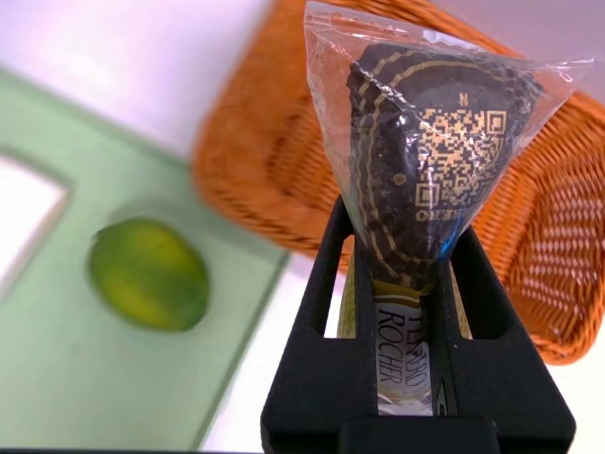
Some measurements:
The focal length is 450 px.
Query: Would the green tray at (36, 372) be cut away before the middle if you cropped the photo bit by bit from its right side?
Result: no
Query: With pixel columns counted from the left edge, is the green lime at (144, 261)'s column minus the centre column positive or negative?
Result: negative
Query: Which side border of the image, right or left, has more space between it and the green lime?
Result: right
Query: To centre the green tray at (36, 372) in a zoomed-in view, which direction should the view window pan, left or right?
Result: left
